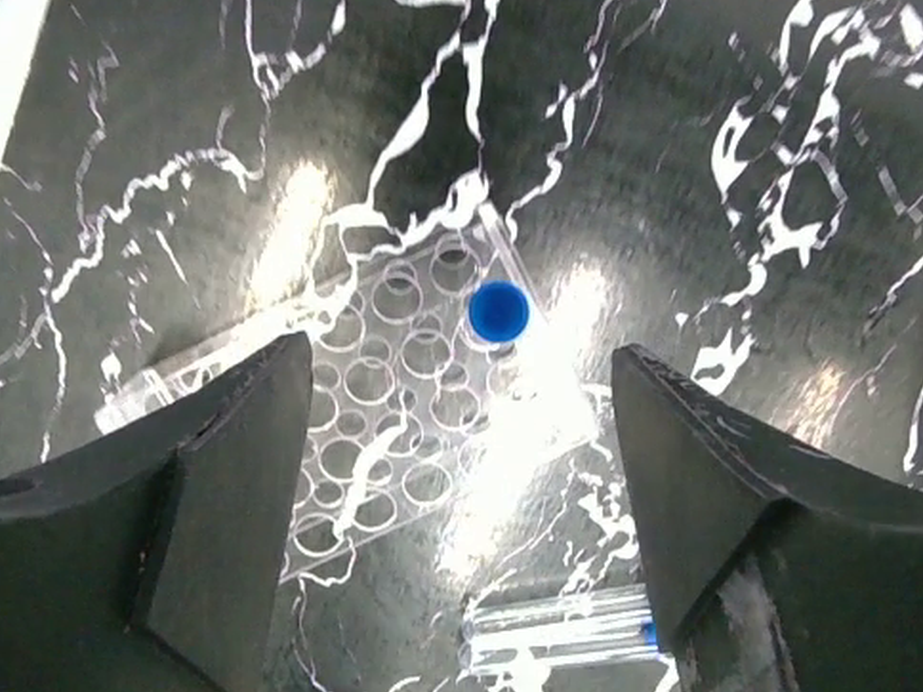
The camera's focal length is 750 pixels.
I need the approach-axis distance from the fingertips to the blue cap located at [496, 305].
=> Roughly 1.4 centimetres ahead of the tips.
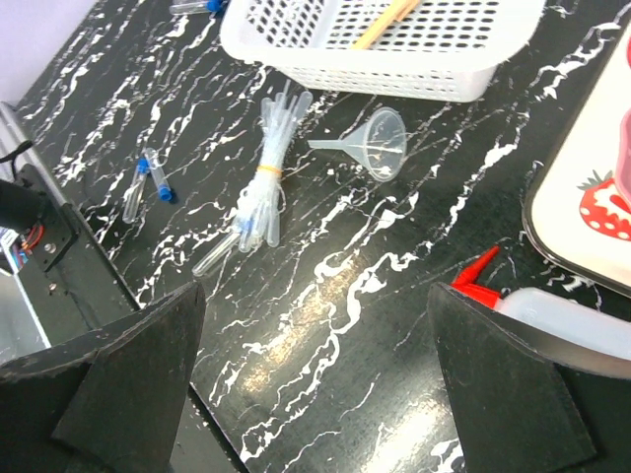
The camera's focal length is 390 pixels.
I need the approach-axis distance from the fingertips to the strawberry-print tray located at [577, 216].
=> Roughly 12.0 centimetres ahead of the tips.
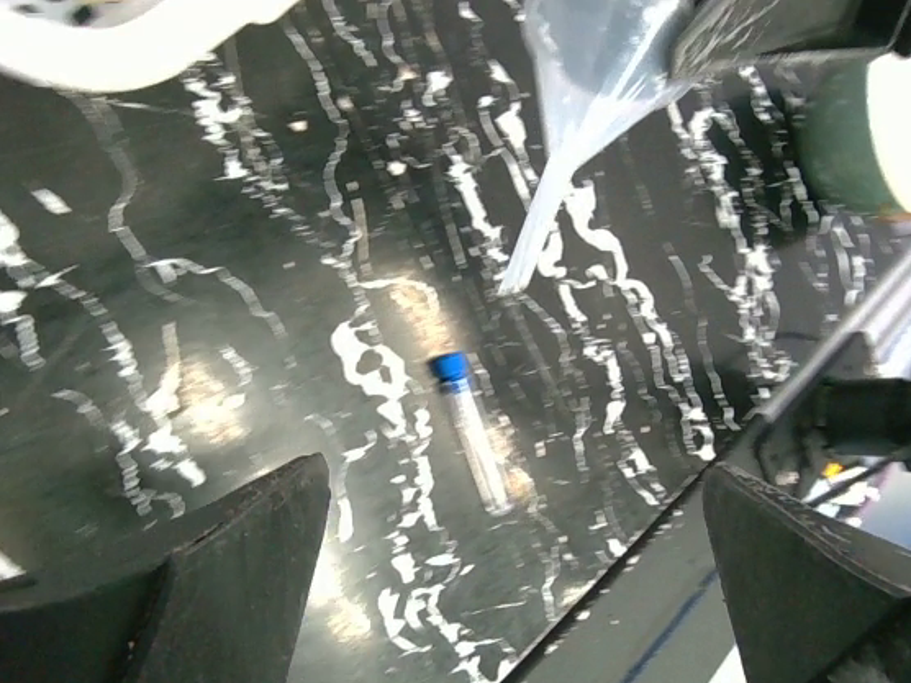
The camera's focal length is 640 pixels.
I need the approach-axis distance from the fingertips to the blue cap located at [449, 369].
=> Roughly 13.2 centimetres ahead of the tips.
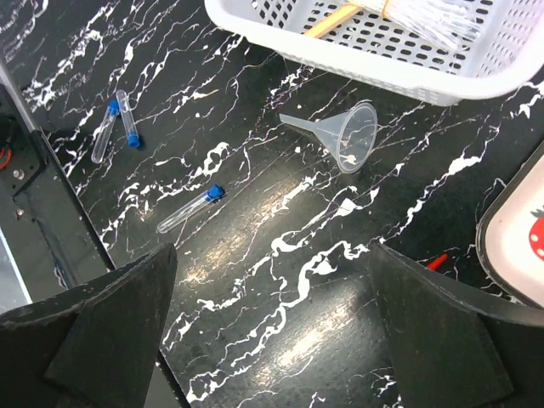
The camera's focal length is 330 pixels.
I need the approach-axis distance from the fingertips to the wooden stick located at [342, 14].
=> Roughly 28.4 centimetres ahead of the tips.
